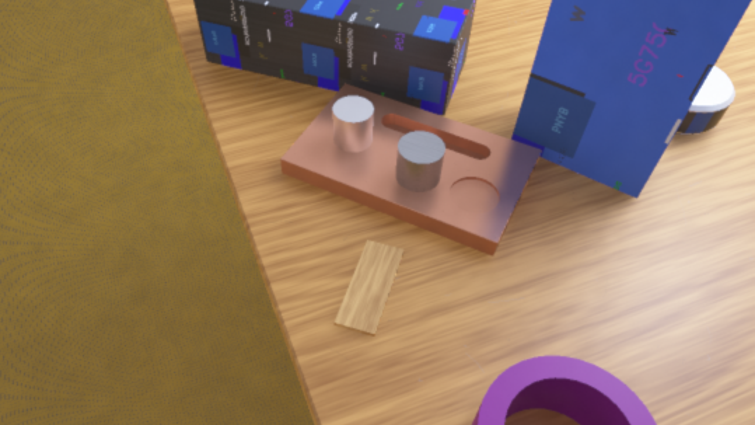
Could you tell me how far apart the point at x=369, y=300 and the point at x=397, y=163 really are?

Approx. 12.2 cm

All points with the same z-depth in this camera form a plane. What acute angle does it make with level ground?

Approx. 41°

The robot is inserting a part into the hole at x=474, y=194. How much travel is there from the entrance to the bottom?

Approx. 0.3 cm

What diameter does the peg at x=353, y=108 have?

Approx. 3.5 cm

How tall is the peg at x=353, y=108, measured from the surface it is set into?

Approx. 3.4 cm

